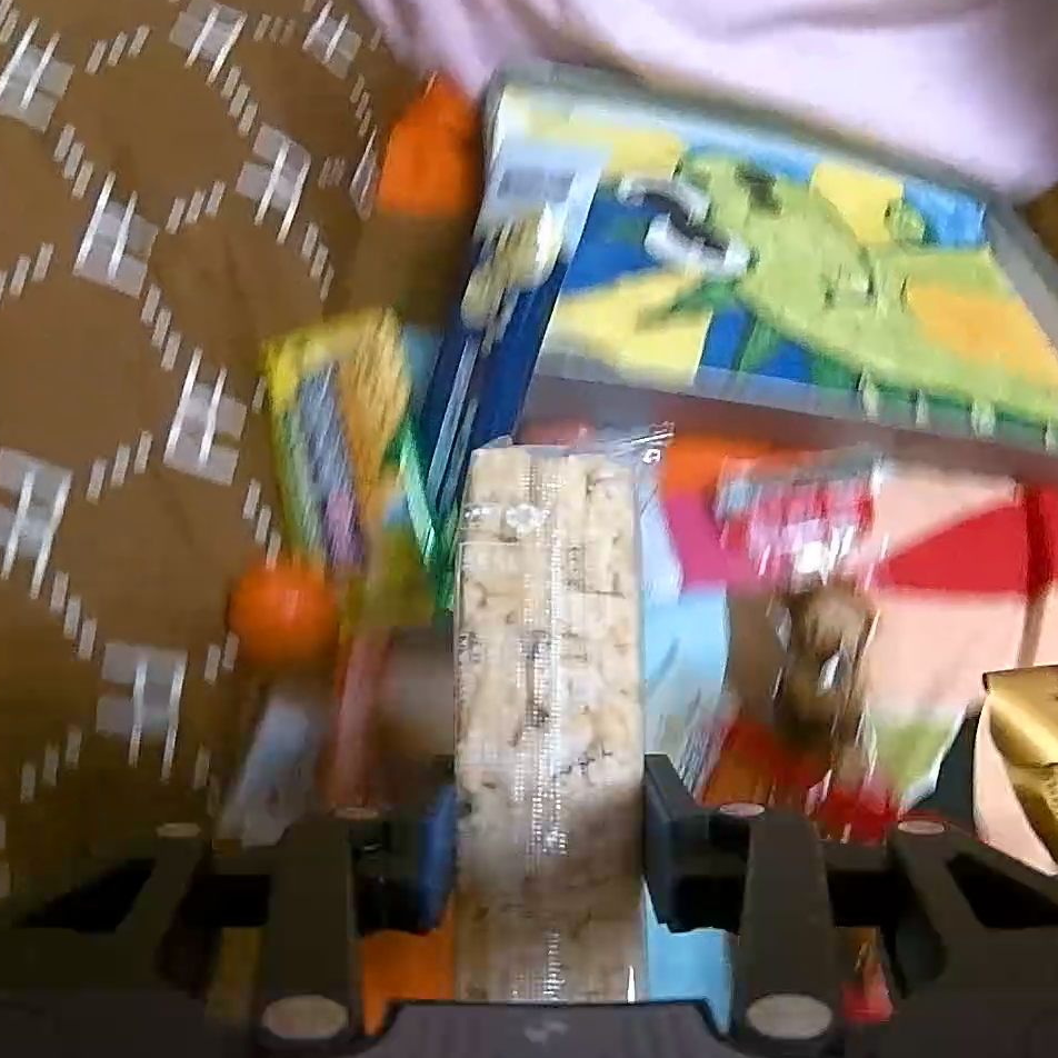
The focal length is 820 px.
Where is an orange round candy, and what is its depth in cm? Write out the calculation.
Location: (282, 611)
Edge pixels: (277, 561), (291, 672)
Span in pixels = √((291 - 277)² + (672 - 561)²) = 112 px
True span ≈ 3.4 cm
Depth = focal length × true span / span in pixels = 820 × 3.4 / 112 = 24.9 cm
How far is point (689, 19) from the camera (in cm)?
38.4
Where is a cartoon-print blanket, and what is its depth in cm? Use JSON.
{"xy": [1044, 542], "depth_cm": 33.1}
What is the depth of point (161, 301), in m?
0.245
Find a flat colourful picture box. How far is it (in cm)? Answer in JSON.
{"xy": [788, 298], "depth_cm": 36.1}
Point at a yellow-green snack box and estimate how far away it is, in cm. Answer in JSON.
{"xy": [343, 431], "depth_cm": 26.8}
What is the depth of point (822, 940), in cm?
6.9
